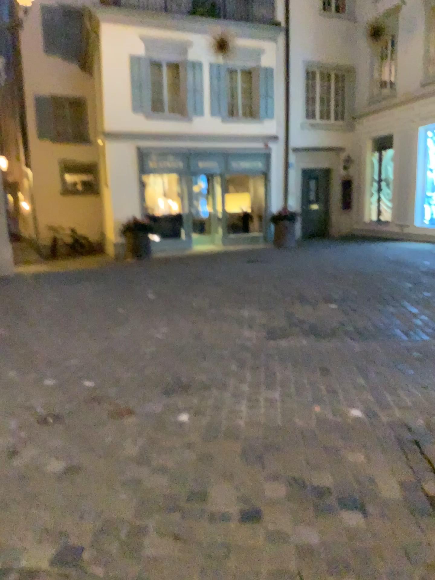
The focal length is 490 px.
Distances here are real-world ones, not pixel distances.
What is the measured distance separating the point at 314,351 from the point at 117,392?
5.57ft

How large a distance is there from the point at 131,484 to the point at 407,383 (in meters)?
2.03

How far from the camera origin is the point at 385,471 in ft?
7.45

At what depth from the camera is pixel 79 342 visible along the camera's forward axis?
4.55 meters

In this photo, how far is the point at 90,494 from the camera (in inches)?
85.4

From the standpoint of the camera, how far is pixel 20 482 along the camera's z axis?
7.43 feet

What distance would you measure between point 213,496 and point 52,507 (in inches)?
27.3

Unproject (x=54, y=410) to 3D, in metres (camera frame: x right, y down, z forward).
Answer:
(-1.01, 0.79, 3.02)

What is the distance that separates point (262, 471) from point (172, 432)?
61cm

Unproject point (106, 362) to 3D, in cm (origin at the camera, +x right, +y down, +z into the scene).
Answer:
(-89, 64, 394)

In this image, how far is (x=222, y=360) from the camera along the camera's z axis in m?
3.91

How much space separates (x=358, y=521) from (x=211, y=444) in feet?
2.82

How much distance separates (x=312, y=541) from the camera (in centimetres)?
185

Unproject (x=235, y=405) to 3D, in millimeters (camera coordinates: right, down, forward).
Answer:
(119, 758, 3018)

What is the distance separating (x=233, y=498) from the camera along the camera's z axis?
2107 mm

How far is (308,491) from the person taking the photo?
2.14 m

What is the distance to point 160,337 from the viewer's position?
15.2 ft
